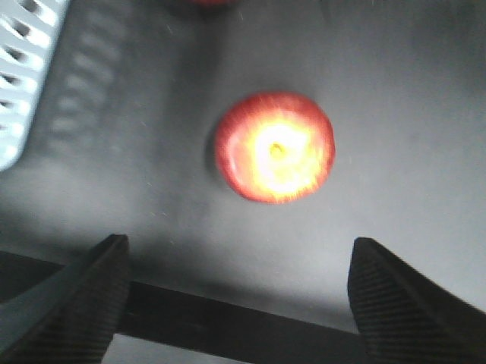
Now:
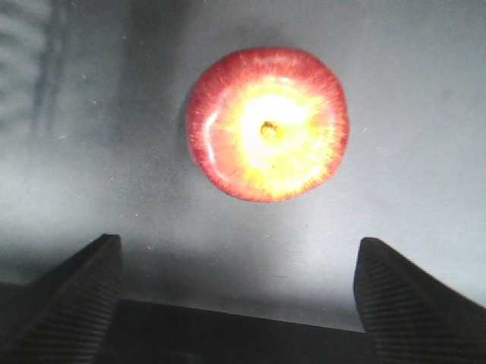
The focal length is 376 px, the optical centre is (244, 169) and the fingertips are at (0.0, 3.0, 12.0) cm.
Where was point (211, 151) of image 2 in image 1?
[233, 161]
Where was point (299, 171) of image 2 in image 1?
[296, 180]
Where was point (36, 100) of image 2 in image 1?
[100, 119]
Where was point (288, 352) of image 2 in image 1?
[278, 339]
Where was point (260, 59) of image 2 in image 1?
[273, 98]
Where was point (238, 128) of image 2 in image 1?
[255, 146]
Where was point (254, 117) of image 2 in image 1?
[266, 139]
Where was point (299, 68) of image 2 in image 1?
[300, 107]
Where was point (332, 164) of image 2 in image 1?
[321, 177]
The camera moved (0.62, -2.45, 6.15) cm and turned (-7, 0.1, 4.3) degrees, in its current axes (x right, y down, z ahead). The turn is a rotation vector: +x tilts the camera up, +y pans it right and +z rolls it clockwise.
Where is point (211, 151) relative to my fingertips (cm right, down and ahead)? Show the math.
In image 1: (233, 161)
Lens distortion: small
Corrected for the turn = (233, 161) rotated by (7, -0.1, -4.3) degrees = (230, 116)
Disparity in y = 116 - 151 = -35 px
Pixels from centre = 116 - 169 = -53 px
Depth = (focal length * move down - pixels from centre * move ahead) / disparity = (376 * (-2.45) - (-53) * 6.15) / (-35) = (-921.2 - (-325.95)) / (-35) = -595.25 / (-35) = 17.0 cm
Right of the camera = (x - centre x) * depth / focal length = (211 - 244) * 17.0 / 376 = -1.5 cm
Down from the camera = (y - centre y) * depth / focal length = (151 - 169) * 17.0 / 376 = -0.8 cm
Offset = (right, down, depth) - fingertips = (-1.5, -0.8, 17.0) - (0.0, 3.0, 12.0) = (-1.5, -3.8, 5.0) cm
Between the fingers? no
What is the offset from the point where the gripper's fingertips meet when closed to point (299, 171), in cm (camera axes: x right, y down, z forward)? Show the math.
In image 1: (296, 180)
Lens distortion: small
Corrected for the turn = (296, 180) rotated by (7, -0.1, -4.3) degrees = (295, 130)
Disparity in y = 130 - 171 = -41 px
Pixels from centre = 130 - 169 = -39 px
Depth = (focal length * move down - pixels from centre * move ahead) / disparity = (376 * (-2.45) - (-39) * 6.15) / (-41) = (-921.2 - (-239.85)) / (-41) = -681.35 / (-41) = 16.6 cm
Right of the camera = (x - centre x) * depth / focal length = (299 - 244) * 16.6 / 376 = 2.4 cm
Down from the camera = (y - centre y) * depth / focal length = (171 - 169) * 16.6 / 376 = 0.1 cm
Offset = (right, down, depth) - fingertips = (2.4, 0.1, 16.6) - (0.0, 3.0, 12.0) = (2.4, -2.9, 4.6) cm
Between the fingers? no
